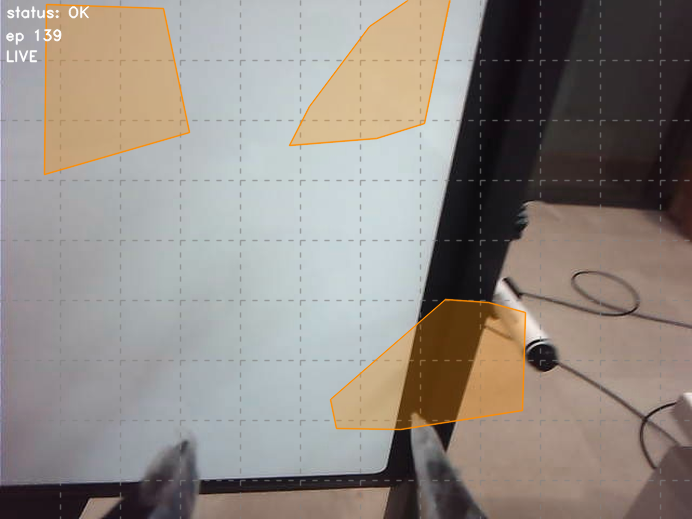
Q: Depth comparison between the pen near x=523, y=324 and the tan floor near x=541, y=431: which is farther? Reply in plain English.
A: My answer is the tan floor.
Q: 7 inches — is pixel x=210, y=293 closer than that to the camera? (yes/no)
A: No.
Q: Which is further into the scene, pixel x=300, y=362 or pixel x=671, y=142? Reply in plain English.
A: I think pixel x=671, y=142.
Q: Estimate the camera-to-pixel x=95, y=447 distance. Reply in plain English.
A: Pixel x=95, y=447 sits about 12.5 inches away.
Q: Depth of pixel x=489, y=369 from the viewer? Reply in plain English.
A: Around 57.9 inches.
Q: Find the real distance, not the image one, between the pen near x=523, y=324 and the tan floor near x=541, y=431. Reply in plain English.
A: Approximately 46.6 inches.
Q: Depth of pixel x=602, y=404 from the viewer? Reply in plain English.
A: 55.3 inches from the camera.
